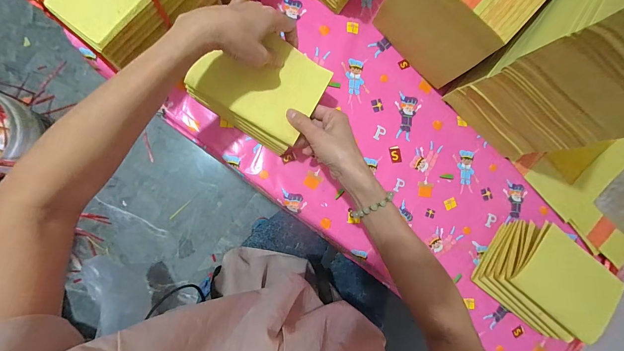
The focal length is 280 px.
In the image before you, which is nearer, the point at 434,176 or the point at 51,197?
the point at 51,197

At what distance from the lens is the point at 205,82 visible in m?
0.363

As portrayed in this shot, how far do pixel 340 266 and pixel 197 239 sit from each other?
692 mm

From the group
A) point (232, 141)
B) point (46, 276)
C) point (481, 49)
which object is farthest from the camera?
point (232, 141)

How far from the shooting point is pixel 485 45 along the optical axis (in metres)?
0.358

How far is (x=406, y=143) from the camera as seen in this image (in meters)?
0.482

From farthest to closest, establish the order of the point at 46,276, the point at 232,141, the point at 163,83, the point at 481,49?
the point at 232,141, the point at 481,49, the point at 163,83, the point at 46,276

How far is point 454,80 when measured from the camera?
446mm

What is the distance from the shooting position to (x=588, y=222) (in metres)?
0.511

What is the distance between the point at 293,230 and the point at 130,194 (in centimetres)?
80.5

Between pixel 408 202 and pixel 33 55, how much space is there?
1.361m

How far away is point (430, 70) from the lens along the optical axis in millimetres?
467

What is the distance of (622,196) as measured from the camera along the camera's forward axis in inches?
20.28

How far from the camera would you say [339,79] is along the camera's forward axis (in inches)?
18.53

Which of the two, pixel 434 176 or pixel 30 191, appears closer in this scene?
pixel 30 191

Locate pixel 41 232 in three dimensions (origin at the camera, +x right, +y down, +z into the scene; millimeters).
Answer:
(-214, 45, 226)

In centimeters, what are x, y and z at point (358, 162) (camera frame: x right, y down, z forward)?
(5.5, -1.5, 33.4)

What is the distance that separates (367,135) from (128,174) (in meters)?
0.999

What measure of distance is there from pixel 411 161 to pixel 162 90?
0.378m

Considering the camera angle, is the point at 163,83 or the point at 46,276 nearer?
the point at 46,276

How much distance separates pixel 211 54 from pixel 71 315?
118.7cm

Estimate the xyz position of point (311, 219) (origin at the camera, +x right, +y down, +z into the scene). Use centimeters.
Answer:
(-0.1, 6.9, 44.8)

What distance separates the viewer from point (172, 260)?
1093 millimetres
